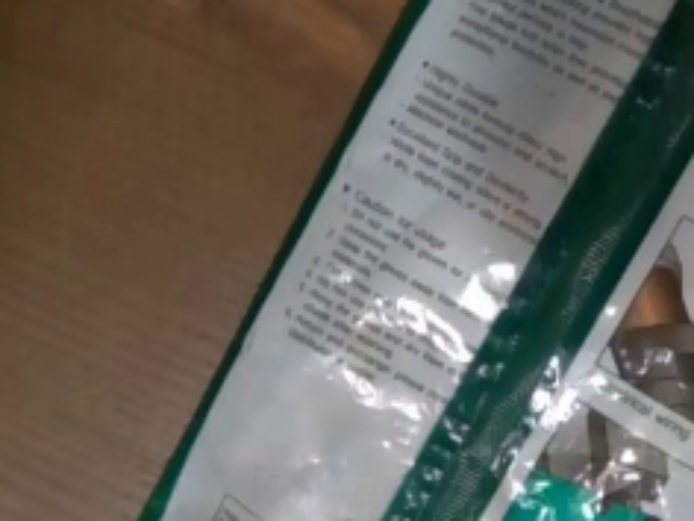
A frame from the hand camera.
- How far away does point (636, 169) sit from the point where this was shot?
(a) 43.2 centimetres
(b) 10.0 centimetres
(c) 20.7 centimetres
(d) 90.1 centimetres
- (c) 20.7 centimetres
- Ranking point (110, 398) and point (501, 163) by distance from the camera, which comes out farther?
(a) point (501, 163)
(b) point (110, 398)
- (b) point (110, 398)
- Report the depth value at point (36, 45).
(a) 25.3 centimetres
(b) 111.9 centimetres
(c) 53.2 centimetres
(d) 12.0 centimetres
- (a) 25.3 centimetres
